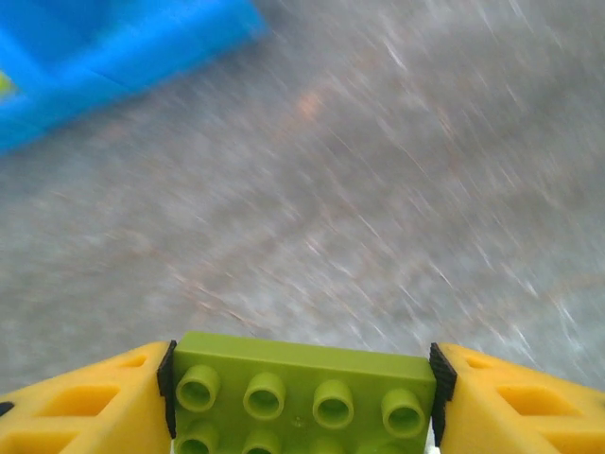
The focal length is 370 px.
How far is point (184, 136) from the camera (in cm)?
27.3
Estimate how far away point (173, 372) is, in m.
0.09
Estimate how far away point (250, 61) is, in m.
0.26
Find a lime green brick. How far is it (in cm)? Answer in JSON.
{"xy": [255, 396], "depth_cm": 8.6}
